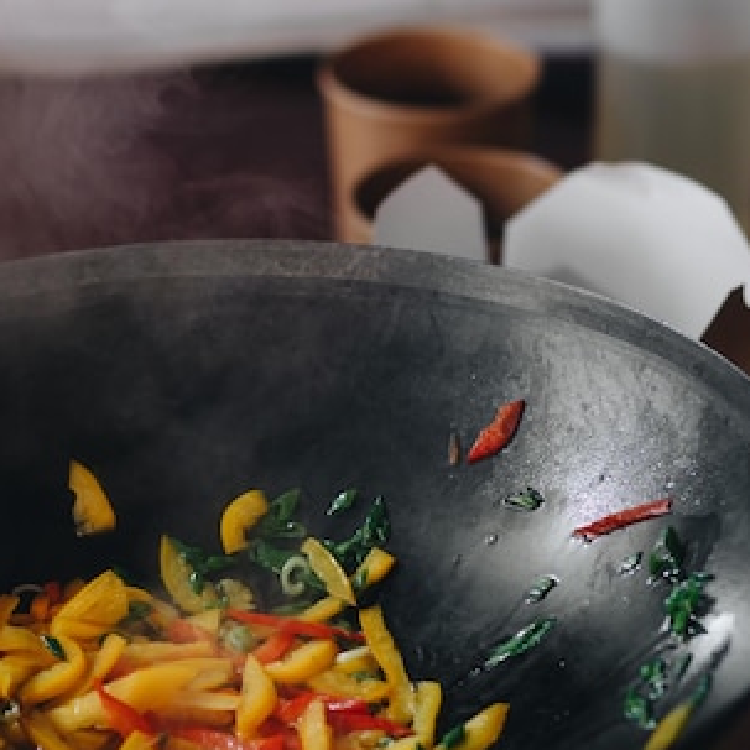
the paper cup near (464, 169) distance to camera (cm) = 105.8
